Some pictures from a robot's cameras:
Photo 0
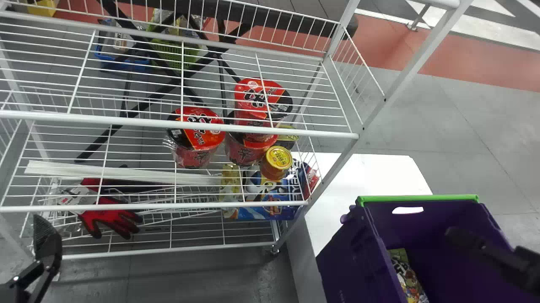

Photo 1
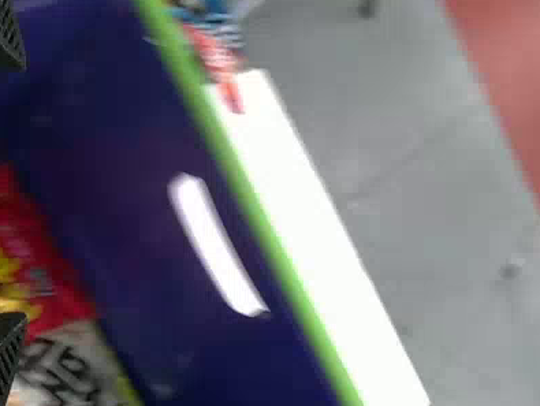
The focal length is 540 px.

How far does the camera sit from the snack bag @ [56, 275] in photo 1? That's 499 millimetres.
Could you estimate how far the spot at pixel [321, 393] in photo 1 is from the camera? The spot at pixel [321, 393] in photo 1 sits about 362 millimetres away.
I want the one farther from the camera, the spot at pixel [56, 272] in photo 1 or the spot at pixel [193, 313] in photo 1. That's the spot at pixel [56, 272] in photo 1.
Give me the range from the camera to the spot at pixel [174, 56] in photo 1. The spot at pixel [174, 56] in photo 1 sits about 322 millimetres away.
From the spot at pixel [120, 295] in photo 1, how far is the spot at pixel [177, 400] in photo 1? Straight line: 110 millimetres.
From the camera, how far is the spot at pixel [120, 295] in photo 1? 487 millimetres, roughly.
